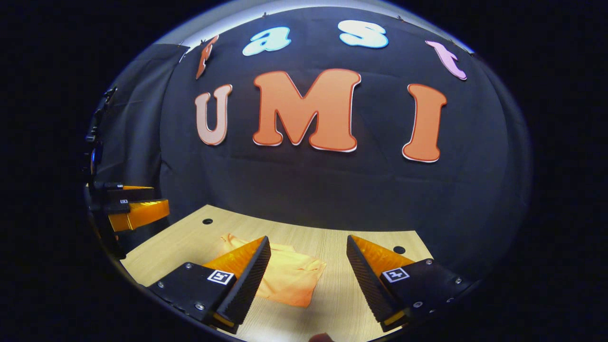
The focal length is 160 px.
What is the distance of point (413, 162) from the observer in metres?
0.408

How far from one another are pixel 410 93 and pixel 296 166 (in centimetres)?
47.5

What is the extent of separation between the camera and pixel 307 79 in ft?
1.274

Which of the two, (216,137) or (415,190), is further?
(216,137)

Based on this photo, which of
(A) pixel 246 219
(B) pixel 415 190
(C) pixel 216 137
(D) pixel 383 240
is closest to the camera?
(B) pixel 415 190

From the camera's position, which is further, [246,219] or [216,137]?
[246,219]

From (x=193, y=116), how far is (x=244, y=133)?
34.3 cm

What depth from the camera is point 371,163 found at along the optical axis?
450 mm

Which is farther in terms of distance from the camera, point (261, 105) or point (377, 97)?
point (261, 105)

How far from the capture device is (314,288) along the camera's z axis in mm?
291

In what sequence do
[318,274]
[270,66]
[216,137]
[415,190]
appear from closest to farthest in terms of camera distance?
[318,274] → [270,66] → [415,190] → [216,137]

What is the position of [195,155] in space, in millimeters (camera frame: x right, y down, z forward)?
(-557, -112, 627)

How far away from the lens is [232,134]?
1.742ft

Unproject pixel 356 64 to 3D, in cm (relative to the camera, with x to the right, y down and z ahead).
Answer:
(15.8, -38.4, 32.9)

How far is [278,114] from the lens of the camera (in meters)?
0.457

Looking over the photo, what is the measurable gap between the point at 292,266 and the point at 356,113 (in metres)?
0.537

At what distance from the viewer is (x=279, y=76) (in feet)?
1.314

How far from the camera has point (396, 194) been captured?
1.542 feet

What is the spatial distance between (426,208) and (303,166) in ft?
1.726

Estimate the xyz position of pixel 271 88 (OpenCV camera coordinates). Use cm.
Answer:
(-11.0, -32.4, 42.2)

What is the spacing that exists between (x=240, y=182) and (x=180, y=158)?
39.6 cm

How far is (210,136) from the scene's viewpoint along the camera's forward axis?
0.559m

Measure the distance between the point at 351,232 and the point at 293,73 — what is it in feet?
2.306
